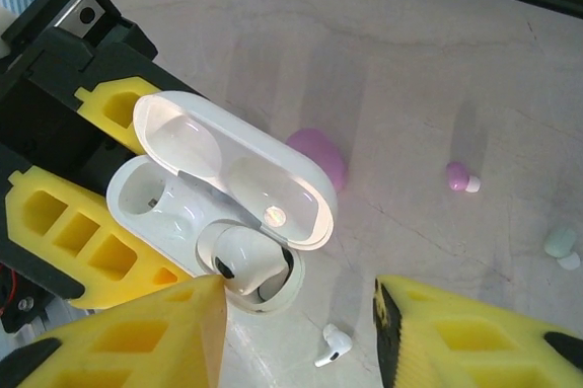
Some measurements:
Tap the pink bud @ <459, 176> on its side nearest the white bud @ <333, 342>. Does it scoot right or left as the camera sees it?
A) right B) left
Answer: A
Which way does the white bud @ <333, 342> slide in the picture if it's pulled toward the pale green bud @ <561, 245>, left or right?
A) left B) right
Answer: B
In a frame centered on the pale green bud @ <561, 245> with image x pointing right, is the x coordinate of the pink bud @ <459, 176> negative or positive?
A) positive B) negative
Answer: B
